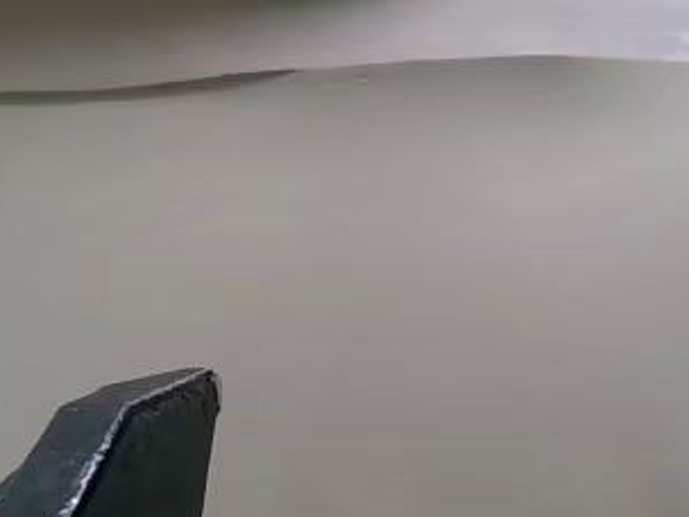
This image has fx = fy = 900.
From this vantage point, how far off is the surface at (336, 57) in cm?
30.9 cm.
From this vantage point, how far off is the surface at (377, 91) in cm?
29.5 cm.
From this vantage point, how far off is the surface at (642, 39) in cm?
34.5 cm.
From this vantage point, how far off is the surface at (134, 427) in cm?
7.6 cm.
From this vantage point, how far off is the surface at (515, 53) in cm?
32.6 cm.
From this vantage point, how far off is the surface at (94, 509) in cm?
6.6 cm.
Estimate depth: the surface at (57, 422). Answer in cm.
7.7 cm.
